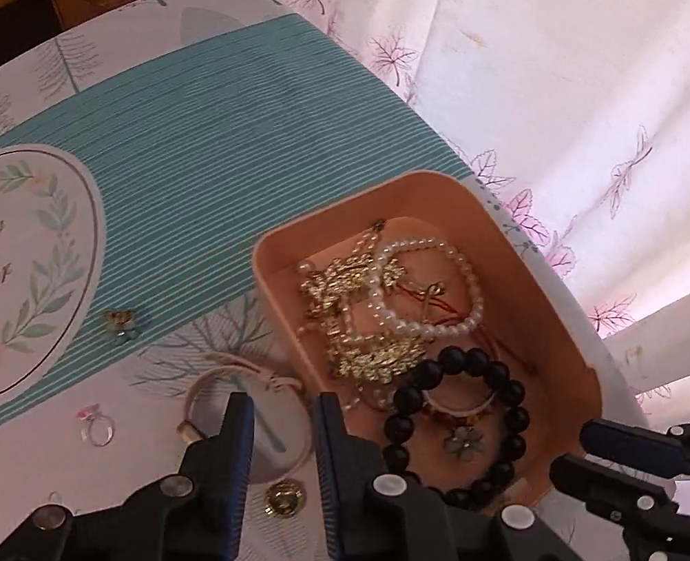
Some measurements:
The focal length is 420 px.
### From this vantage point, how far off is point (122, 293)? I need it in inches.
approximately 8.7 inches

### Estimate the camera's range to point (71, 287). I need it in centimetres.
approximately 21.6 centimetres

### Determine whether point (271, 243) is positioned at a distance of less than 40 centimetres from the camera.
yes

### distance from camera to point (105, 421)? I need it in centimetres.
approximately 19.1 centimetres

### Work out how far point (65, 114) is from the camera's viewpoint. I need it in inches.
approximately 10.5 inches

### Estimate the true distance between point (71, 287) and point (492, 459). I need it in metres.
approximately 0.266 metres

